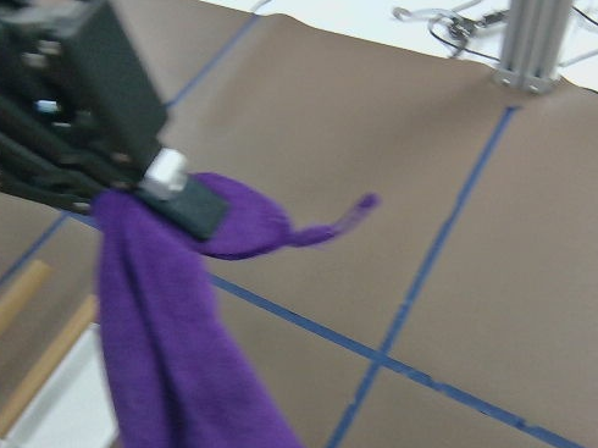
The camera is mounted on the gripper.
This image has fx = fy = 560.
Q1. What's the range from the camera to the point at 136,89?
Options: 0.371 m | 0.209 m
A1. 0.209 m

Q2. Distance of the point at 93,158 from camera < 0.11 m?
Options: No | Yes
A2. No

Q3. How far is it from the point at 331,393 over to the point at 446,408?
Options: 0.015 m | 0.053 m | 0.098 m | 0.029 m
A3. 0.098 m

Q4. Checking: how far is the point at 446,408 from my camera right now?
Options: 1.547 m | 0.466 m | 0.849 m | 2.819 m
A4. 0.466 m

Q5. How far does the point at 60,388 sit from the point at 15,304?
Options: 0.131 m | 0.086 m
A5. 0.131 m

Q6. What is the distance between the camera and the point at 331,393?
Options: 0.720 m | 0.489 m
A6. 0.489 m

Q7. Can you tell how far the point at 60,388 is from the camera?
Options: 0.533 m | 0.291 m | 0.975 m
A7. 0.533 m

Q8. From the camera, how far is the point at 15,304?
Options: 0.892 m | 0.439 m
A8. 0.439 m

